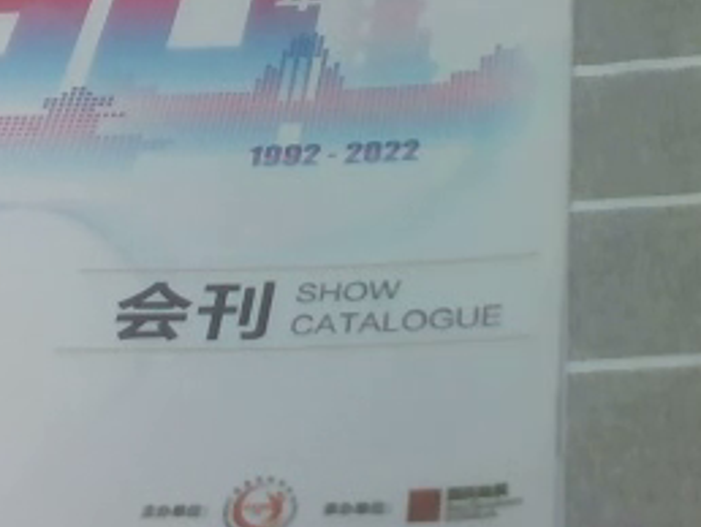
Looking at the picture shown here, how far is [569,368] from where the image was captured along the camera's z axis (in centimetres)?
26.8

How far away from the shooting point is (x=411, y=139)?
12.04 inches

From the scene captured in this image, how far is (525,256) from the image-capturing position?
283 millimetres

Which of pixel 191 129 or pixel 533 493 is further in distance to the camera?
pixel 191 129

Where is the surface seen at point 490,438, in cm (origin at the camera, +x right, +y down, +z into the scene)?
(2.2, 2.7, 25.5)

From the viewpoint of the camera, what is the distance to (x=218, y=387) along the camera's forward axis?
27.3 cm

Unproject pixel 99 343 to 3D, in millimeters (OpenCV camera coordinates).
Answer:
(-43, 14, 285)

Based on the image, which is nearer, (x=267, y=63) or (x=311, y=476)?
(x=311, y=476)

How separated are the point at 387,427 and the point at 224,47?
4.22 inches

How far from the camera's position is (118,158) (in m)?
0.32

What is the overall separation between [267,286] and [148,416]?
0.03 m

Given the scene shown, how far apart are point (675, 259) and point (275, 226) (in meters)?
0.07

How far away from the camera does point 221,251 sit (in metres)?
0.29

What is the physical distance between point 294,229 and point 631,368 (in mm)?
66

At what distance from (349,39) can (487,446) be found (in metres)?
0.11

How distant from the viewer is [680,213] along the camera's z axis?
0.948ft

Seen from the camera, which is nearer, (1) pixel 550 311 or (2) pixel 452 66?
(1) pixel 550 311

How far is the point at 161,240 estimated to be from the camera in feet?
0.98

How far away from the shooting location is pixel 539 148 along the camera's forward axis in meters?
0.30

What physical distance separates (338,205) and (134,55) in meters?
0.07

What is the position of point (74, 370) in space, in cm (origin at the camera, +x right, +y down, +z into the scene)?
(-4.7, 1.8, 28.2)
